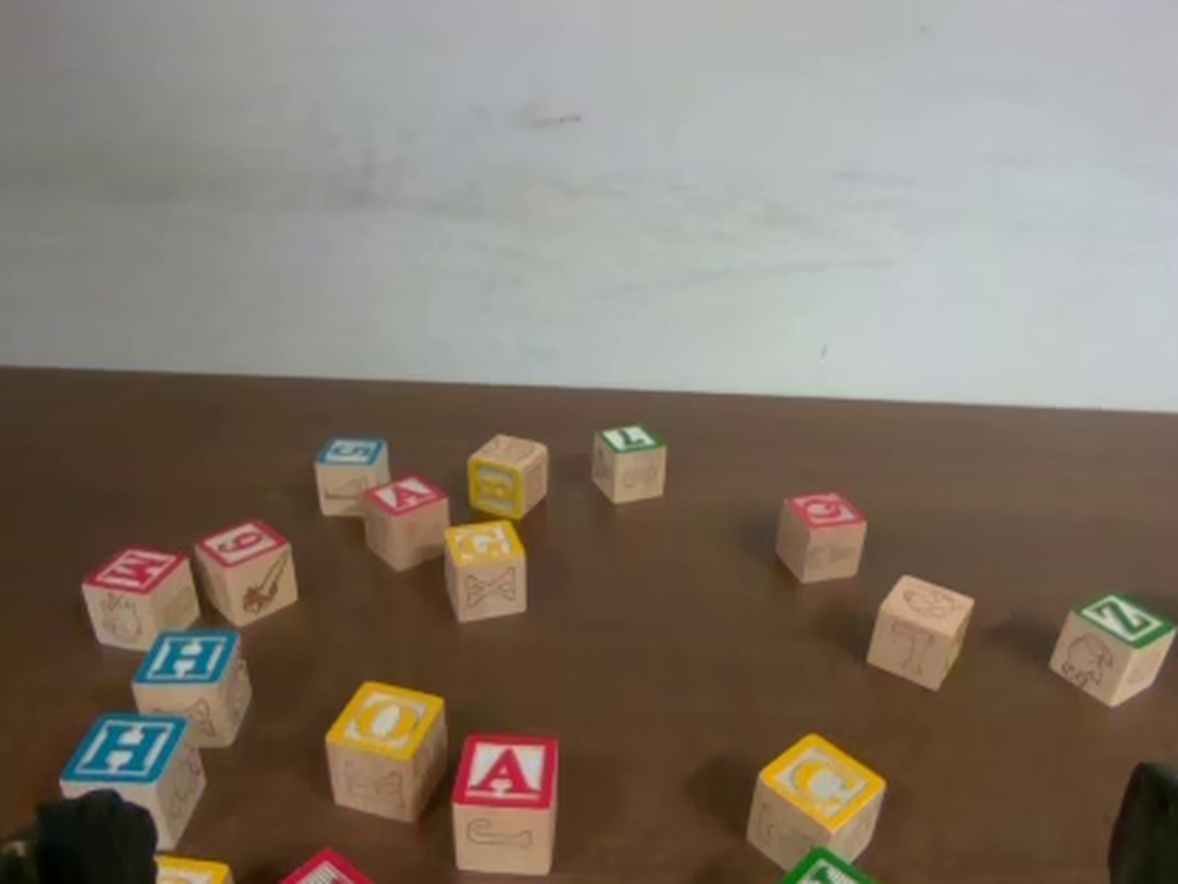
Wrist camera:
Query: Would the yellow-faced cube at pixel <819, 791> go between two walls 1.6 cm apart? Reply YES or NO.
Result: NO
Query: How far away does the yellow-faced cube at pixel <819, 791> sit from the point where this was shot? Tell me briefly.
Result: Approximately 28.6 cm.
